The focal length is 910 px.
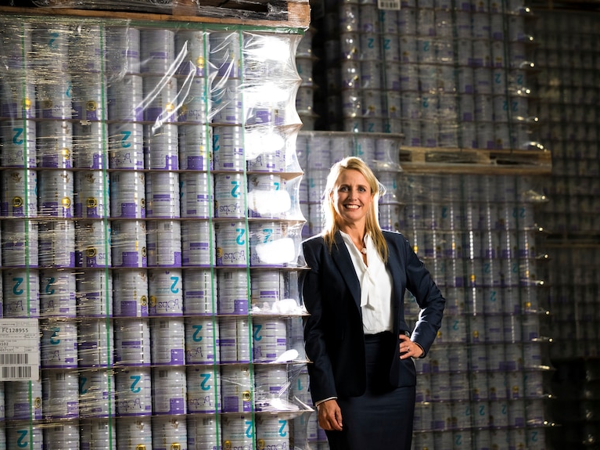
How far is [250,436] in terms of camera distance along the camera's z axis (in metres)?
5.09

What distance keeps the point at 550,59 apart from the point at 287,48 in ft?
17.8

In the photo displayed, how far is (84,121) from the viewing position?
5.09 m

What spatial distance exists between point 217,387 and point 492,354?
3.75 meters

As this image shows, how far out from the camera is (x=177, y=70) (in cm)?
527

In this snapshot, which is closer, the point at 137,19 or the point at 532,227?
the point at 137,19

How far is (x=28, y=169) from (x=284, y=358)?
1.77m

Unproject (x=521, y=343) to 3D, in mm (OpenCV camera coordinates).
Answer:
(1992, 1070, 8233)

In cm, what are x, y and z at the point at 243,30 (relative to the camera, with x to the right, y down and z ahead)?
(-33, -115, 541)

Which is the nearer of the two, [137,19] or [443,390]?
[137,19]

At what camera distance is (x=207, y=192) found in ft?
17.0

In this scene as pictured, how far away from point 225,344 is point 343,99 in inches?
145

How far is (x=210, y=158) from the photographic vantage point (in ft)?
17.1

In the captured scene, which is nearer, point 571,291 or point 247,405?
point 247,405

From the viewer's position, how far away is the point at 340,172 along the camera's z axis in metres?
5.01

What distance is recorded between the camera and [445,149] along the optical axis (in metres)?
8.26

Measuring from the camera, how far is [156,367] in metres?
5.02

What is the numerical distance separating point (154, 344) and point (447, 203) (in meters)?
3.92

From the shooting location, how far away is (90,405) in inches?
193

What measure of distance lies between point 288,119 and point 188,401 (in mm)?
1736

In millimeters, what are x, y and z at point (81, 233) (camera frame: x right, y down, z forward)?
(-1202, 47, 5015)

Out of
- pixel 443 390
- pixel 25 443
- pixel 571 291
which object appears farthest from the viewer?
pixel 571 291

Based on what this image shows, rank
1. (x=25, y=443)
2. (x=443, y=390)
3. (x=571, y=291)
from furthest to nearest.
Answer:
(x=571, y=291) > (x=443, y=390) > (x=25, y=443)
